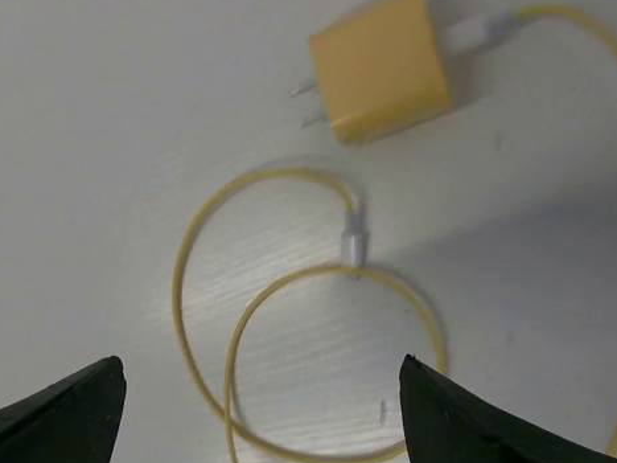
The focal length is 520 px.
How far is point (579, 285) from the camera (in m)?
0.192
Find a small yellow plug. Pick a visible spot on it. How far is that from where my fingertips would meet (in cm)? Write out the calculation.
Where the fingertips would meet: pixel (258, 371), depth ≈ 14.9 cm
Small yellow plug: pixel (382, 84), depth ≈ 17.9 cm
Forward = object depth - fingertip depth = 17.9 - 14.9 = 3.0 cm
Right of the fingertips ≈ 4.2 cm
Down from the fingertips ≈ -9.6 cm
Total distance = √(forward² + right² + down²) = √(3.0² + 4.2² + (-9.6)²) = 10.9 cm
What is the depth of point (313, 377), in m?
0.241
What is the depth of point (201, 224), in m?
0.247
